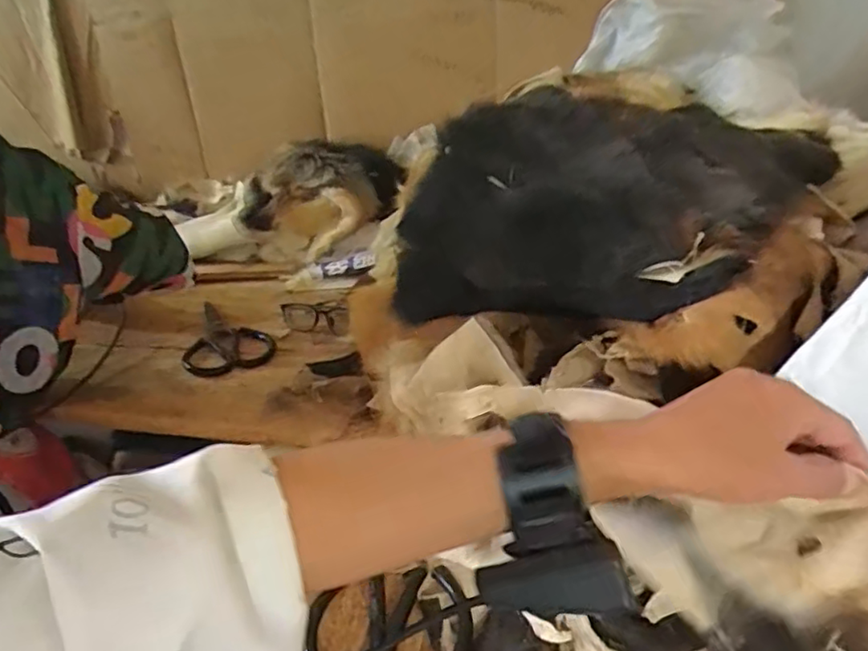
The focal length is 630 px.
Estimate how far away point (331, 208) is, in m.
1.096
